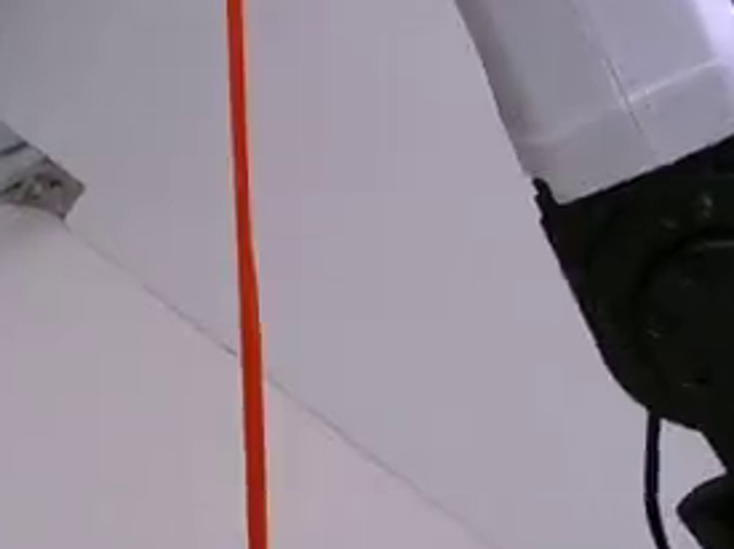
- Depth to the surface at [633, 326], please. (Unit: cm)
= 24.2
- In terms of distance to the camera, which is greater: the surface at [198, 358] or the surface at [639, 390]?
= surface at [198, 358]
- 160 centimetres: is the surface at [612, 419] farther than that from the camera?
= No
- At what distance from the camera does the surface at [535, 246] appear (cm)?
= 80.8
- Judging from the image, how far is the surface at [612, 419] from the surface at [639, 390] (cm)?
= 61.9
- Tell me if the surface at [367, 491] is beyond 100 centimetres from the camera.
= No
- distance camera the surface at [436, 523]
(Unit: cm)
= 85.7
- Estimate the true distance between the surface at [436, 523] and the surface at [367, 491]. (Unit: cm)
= 7.4
